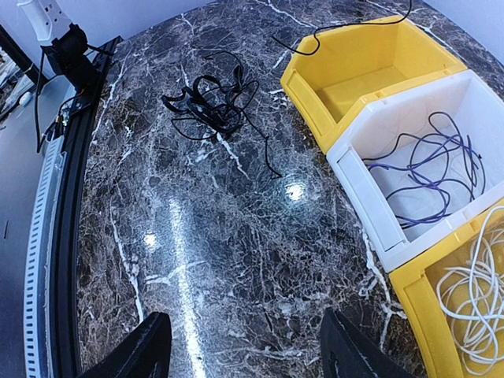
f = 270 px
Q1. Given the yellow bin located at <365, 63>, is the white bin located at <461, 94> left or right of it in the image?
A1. Right.

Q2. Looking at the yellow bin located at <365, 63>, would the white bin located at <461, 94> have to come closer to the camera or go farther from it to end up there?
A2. Farther.

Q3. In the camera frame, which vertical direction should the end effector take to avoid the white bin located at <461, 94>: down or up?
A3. Down.

